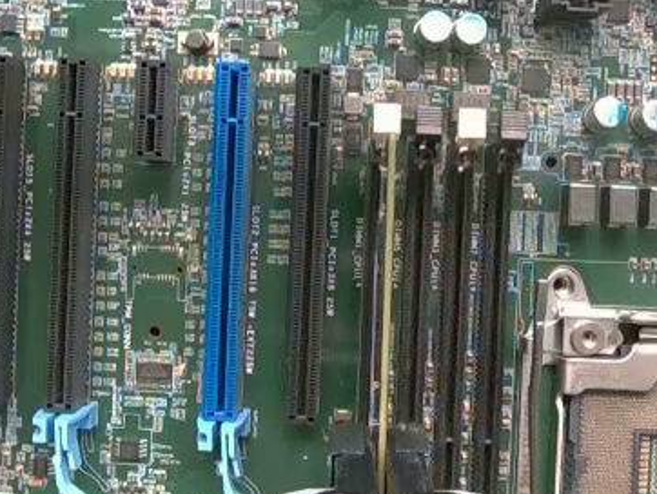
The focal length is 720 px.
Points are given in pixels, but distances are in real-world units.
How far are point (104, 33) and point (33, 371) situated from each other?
9.2 centimetres

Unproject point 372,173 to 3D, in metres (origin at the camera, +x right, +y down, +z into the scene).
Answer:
(0.012, -0.019, 0.187)

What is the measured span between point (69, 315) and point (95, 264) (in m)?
0.016

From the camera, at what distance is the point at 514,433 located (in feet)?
0.626

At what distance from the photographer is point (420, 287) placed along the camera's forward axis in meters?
0.188

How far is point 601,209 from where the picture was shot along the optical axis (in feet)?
0.611

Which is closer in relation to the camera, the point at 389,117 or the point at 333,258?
the point at 389,117

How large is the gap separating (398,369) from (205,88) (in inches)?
3.55

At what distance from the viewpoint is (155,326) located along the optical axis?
0.192 meters

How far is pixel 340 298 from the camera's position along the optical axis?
0.191m

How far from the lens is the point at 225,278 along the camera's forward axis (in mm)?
183

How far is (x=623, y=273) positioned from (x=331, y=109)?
8.9 cm

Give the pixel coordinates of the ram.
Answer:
[387,313]

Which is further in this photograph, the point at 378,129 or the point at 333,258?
the point at 333,258

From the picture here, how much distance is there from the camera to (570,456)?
0.620 ft

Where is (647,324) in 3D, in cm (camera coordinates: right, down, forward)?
(8.3, 2.0, 18.6)

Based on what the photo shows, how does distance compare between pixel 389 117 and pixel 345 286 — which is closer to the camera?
pixel 389 117

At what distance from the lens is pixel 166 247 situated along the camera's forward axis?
7.52 inches
